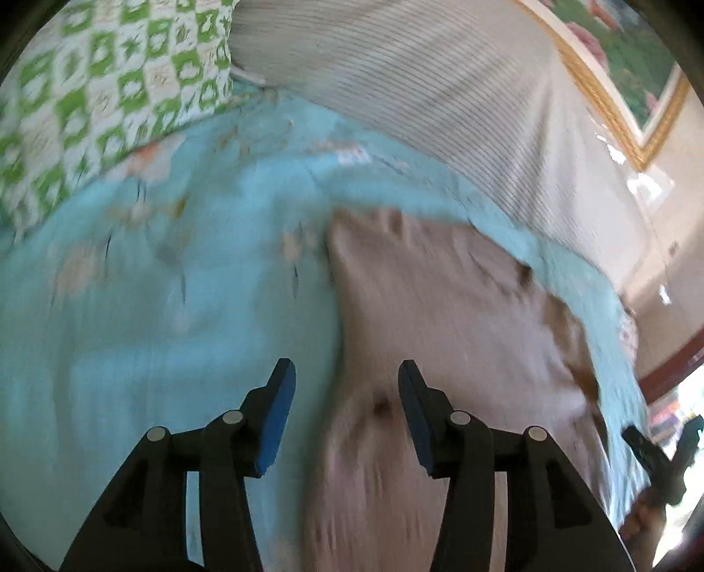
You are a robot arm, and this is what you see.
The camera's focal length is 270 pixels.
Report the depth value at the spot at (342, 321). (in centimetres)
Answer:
21.0 centimetres
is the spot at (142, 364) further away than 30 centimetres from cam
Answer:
Nope
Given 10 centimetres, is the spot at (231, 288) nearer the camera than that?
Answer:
Nope
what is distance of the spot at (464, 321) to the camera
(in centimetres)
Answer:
26.4 centimetres
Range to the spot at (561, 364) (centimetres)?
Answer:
34.1 centimetres
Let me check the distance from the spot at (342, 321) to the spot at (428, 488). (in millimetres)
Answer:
149 millimetres
